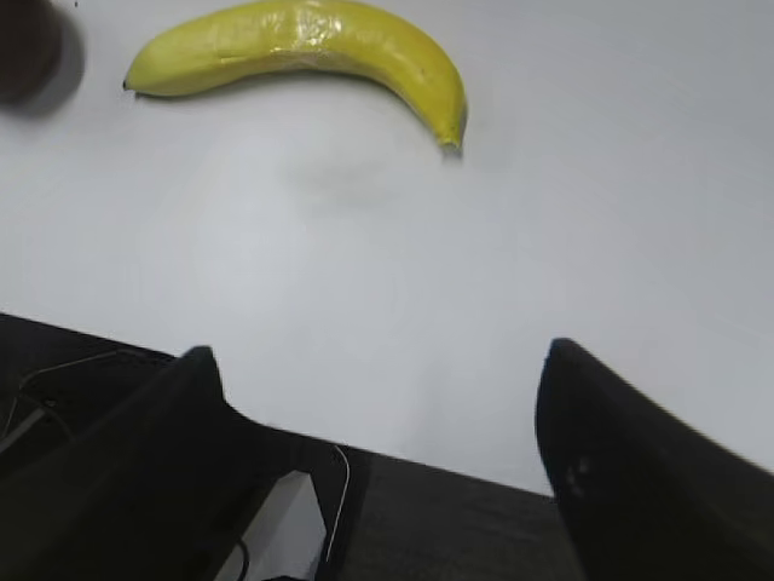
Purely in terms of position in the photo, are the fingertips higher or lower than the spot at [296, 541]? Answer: Higher.
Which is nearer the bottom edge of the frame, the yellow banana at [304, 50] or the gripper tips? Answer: The gripper tips.
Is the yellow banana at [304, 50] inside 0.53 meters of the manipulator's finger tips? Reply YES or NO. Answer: YES.
